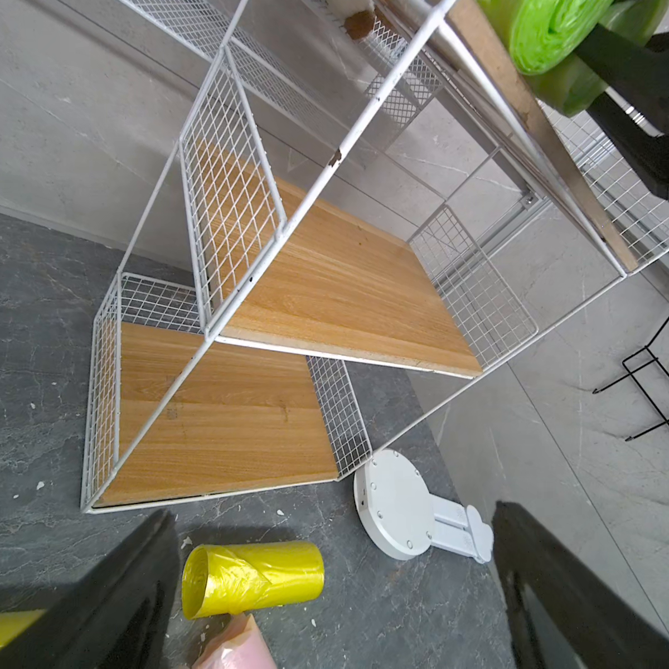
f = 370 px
(1) If the lime green roll near (541, 29) were pushed to the left in the image, would it end up nearer the photo's centre?
Solution: Yes
(2) Suppose the lime green roll near (541, 29) is rotated so it points at the yellow roll near (236, 579). Does it then point right or left in the camera's view?
Solution: Left
(3) Pulled directly away from the camera, would the yellow roll near (236, 579) lead the way ahead of the lime green roll near (541, 29)?
Solution: Yes
